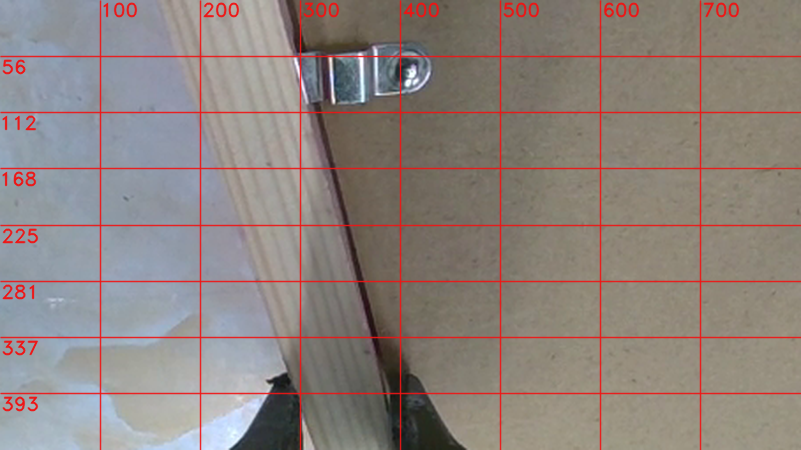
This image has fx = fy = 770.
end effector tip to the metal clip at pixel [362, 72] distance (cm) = 6.2
